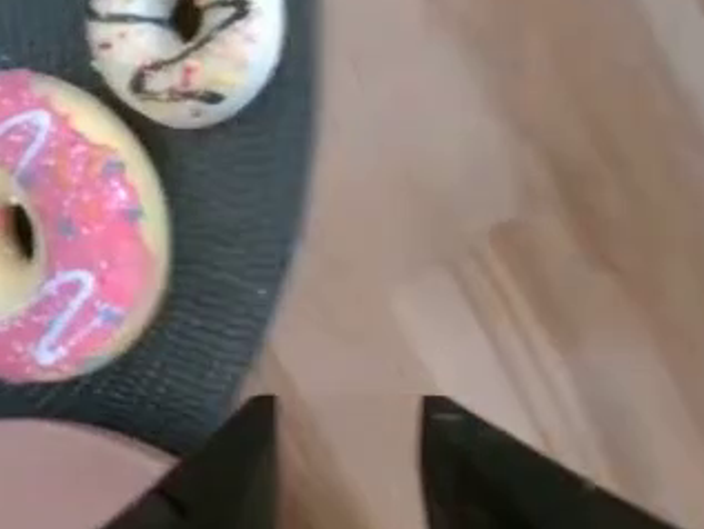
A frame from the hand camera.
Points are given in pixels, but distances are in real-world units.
Question: From the spot at pixel (x=396, y=18), how far is the spot at pixel (x=232, y=43)? Reply in plain English.
Answer: Straight-line distance, the spot at pixel (x=396, y=18) to the spot at pixel (x=232, y=43): 3.8 centimetres.

Question: Is the spot at pixel (x=551, y=143) less than 30 centimetres away from where the picture was taken?
Answer: yes

Question: So is the spot at pixel (x=323, y=367) further from the camera than 10 centimetres, would you say?
Answer: yes

Question: At what distance from the camera does the spot at pixel (x=232, y=43) appear? Use a full sentence.
Answer: The distance between the lens and the spot at pixel (x=232, y=43) is 16.1 centimetres.

Question: Estimate the camera's range to the spot at pixel (x=396, y=18). Use a full sentence.
Answer: From the viewpoint of this photo, the spot at pixel (x=396, y=18) is 17.0 centimetres away.

